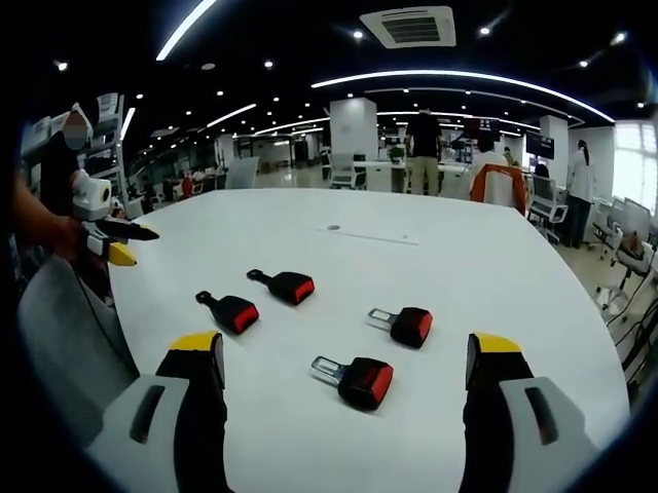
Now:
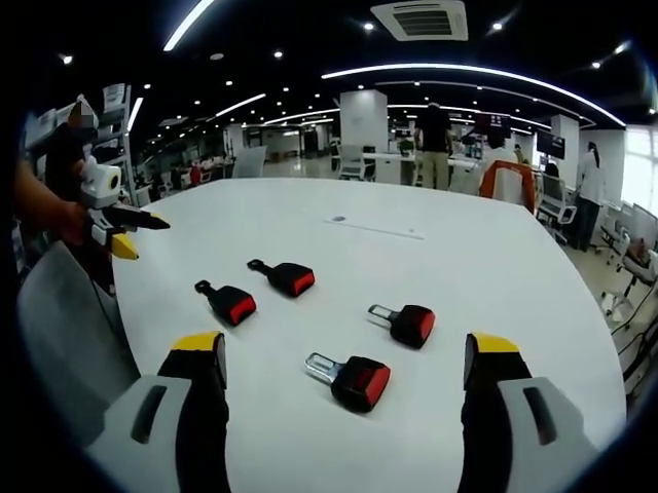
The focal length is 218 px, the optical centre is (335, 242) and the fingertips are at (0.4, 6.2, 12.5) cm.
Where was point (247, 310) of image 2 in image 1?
[250, 318]
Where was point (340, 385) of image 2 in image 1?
[347, 385]
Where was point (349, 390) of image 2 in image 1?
[355, 389]
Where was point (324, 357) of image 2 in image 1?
[329, 360]
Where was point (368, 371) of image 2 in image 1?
[373, 370]
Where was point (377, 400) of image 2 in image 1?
[383, 397]
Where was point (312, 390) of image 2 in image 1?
[318, 392]
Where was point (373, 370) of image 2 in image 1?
[378, 369]
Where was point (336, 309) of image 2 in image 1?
[337, 315]
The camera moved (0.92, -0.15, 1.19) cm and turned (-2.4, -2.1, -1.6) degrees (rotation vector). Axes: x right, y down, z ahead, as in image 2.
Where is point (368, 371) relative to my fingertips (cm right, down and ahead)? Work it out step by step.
In image 1: (373, 370)
Lens distortion: too large to triangulate
Estimated depth ~ 17.9 cm
Right of the camera ~ 3.1 cm
Down from the camera ~ 12.3 cm
Offset = (right, down, depth) - fingertips = (3.1, 12.3, 17.9) - (0.4, 6.2, 12.5) = (2.7, 6.1, 5.4) cm
Is that point where the fingertips would close? no
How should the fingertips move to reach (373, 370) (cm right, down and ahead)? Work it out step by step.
In image 1: (378, 369)
Lens distortion: too large to triangulate
Estimated depth ~ 18.0 cm
Right of the camera ~ 3.6 cm
Down from the camera ~ 12.3 cm
Offset = (right, down, depth) - fingertips = (3.6, 12.3, 18.0) - (0.4, 6.2, 12.5) = (3.2, 6.1, 5.5) cm
Is that point where the fingertips would close? no
